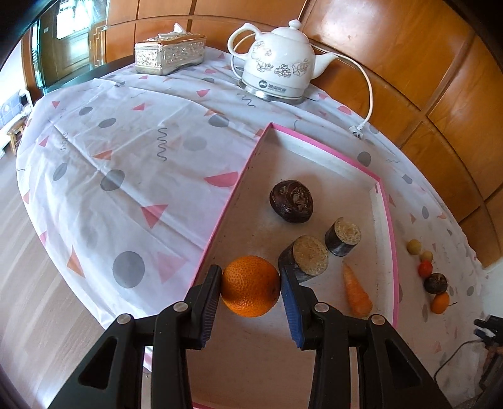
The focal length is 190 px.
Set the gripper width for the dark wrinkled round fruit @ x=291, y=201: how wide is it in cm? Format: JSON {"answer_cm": 4.5}
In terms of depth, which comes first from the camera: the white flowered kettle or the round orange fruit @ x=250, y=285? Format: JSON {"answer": "round orange fruit"}
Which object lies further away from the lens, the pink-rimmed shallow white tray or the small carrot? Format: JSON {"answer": "pink-rimmed shallow white tray"}
